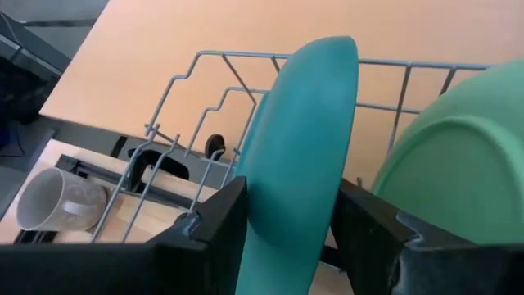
Looking at this photo, what's the depth of the teal plate seen at (299, 156)? About 8.9 cm
Looking at the image, how far left or right of the fingertips is the teal plate seen at (299, 156)? 0.2 cm right
Is the teal plate seen at (299, 156) higher or lower than the gripper's aim point in the wrist camera, and by what distance? 2.1 cm up
